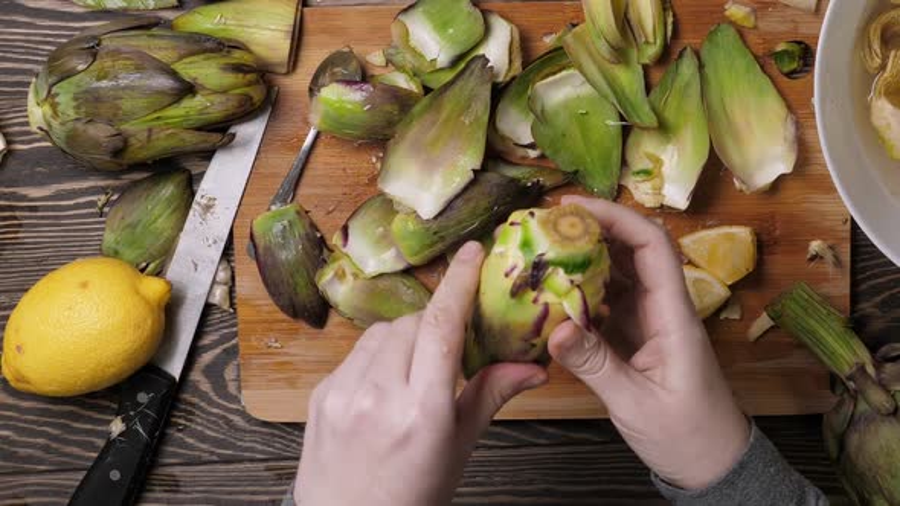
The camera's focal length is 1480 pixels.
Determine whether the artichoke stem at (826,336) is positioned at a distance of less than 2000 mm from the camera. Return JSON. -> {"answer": true}
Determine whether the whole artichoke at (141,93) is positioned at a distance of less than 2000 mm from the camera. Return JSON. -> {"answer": true}
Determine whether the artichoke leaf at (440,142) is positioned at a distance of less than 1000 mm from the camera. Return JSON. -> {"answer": true}
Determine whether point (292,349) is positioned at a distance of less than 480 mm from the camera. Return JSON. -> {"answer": false}
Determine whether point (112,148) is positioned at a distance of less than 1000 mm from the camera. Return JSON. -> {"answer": true}
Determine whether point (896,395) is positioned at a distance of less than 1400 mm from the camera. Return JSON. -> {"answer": true}
